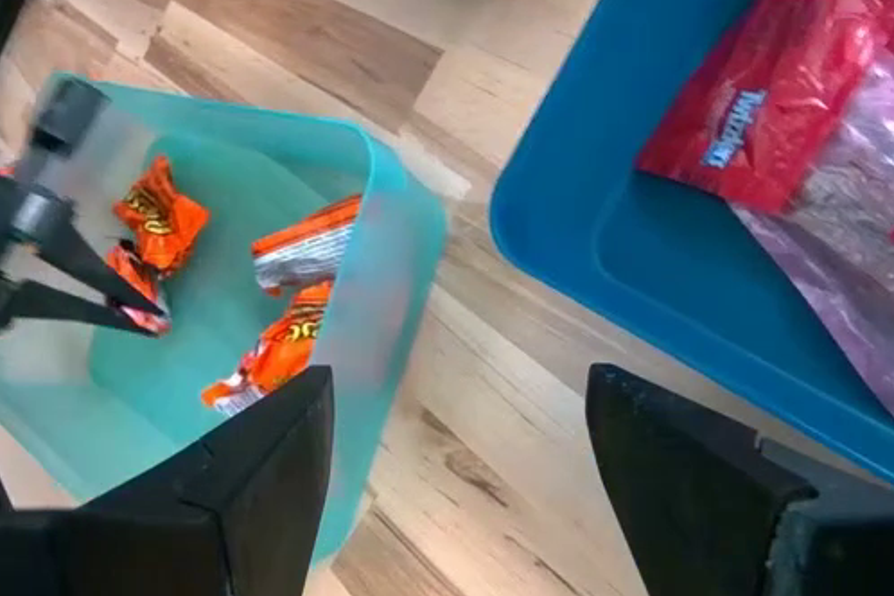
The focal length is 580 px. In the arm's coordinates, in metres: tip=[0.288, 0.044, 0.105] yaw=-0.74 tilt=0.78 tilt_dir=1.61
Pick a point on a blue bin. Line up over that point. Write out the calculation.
Blue bin: pixel (614, 234)
Going straight down, the gripper lands at: (634, 389)
Offset right in the image ≈ -0.002 m
Offset up in the image ≈ 0.055 m
Image right, in the arm's axes = (cos(yaw), sin(yaw)) = (cos(-0.74), sin(-0.74)) = (0.738, -0.674)
Image up, in the arm's axes = (-sin(yaw), cos(yaw)) = (0.674, 0.738)
Move = offset right × image right + offset up × image up = -0.002 × (0.738, -0.674) + 0.055 × (0.674, 0.738) = (0.036, 0.042) m
New position = tip + move = (0.288, 0.044) + (0.036, 0.042) = (0.324, 0.086) m
Distance to move = √(0.036² + 0.042²) = 0.055 m
Lined up before the move (within 0.02 m)? 0.055 ≥ 0.02, so no
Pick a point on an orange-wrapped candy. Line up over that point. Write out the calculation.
Orange-wrapped candy: pixel (160, 214)
Going straight down, the gripper lands at: (634, 389)
Offset right in the image ≈ -0.249 m
Offset up in the image ≈ 0.098 m
Image right, in the arm's axes = (cos(yaw), sin(yaw)) = (cos(-0.74), sin(-0.74)) = (0.738, -0.674)
Image up, in the arm's axes = (-sin(yaw), cos(yaw)) = (0.674, 0.738)
Move = offset right × image right + offset up × image up = -0.249 × (0.738, -0.674) + 0.098 × (0.674, 0.738) = (-0.118, 0.240) m
New position = tip + move = (0.288, 0.044) + (-0.118, 0.240) = (0.170, 0.284) m
Distance to move = √((-0.118)² + 0.240²) = 0.267 m
Lined up before the move (within 0.02 m)? 0.267 ≥ 0.02, so no
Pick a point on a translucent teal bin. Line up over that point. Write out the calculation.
Translucent teal bin: pixel (88, 388)
Going straight down, the gripper lands at: (634, 389)
Offset right in the image ≈ -0.321 m
Offset up in the image ≈ -0.001 m
Image right, in the arm's axes = (cos(yaw), sin(yaw)) = (cos(-0.74), sin(-0.74)) = (0.738, -0.674)
Image up, in the arm's axes = (-sin(yaw), cos(yaw)) = (0.674, 0.738)
Move = offset right × image right + offset up × image up = -0.321 × (0.738, -0.674) + (-0.001) × (0.674, 0.738) = (-0.238, 0.216) m
New position = tip + move = (0.288, 0.044) + (-0.238, 0.216) = (0.050, 0.260) m
Distance to move = √((-0.238)² + 0.216²) = 0.321 m
Lined up before the move (within 0.02 m)? 0.321 ≥ 0.02, so no
